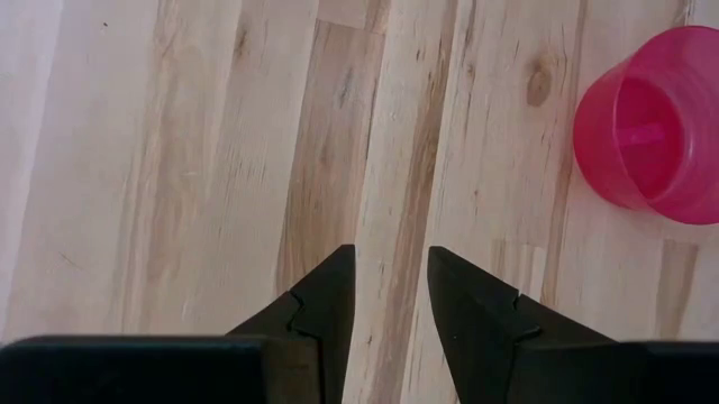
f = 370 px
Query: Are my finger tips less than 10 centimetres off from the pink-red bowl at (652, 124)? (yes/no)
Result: no
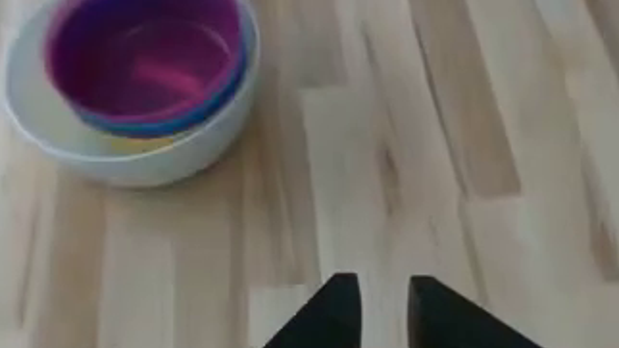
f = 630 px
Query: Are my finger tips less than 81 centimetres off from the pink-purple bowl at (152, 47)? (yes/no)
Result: yes
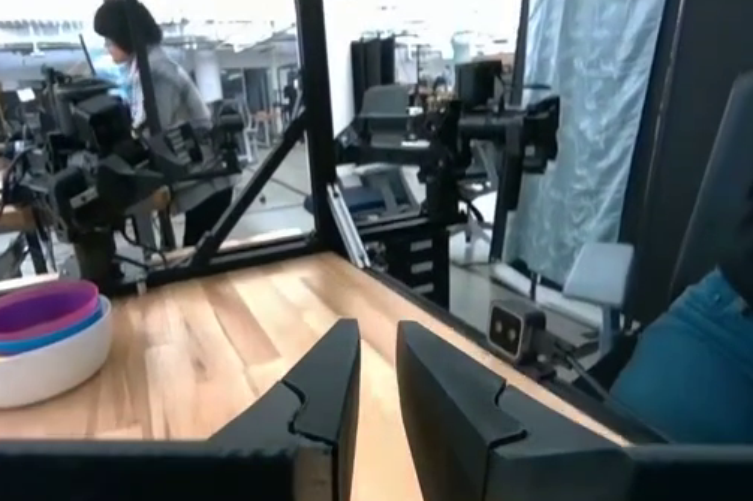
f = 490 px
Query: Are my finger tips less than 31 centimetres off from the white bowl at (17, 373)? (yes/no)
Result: no
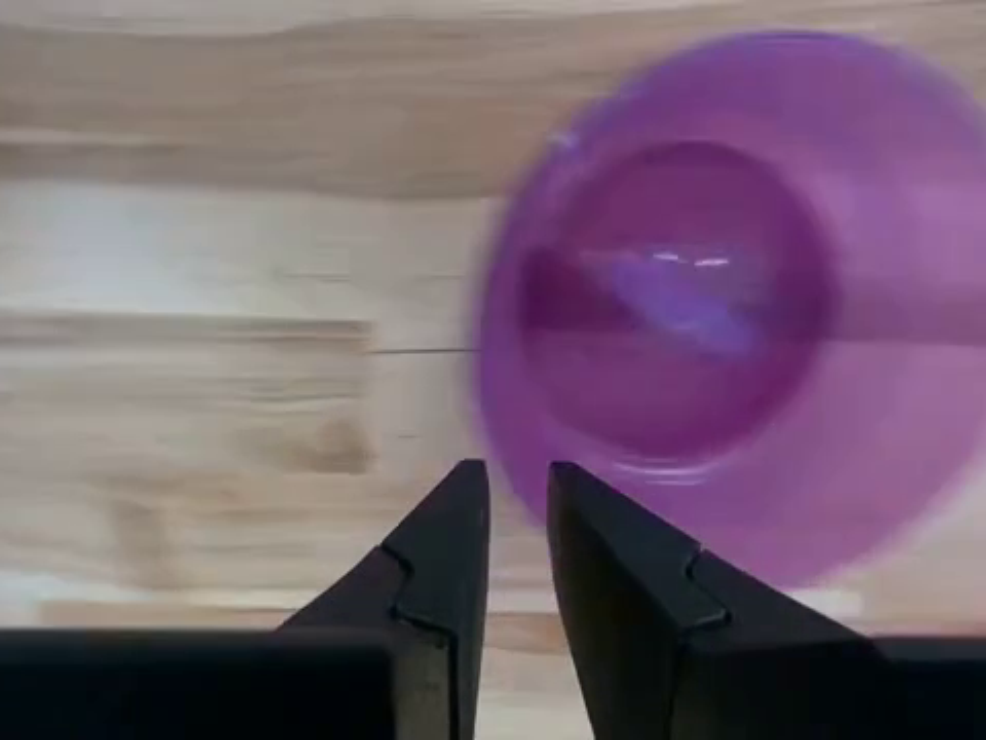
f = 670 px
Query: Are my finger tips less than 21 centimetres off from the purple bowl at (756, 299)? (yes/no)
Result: yes
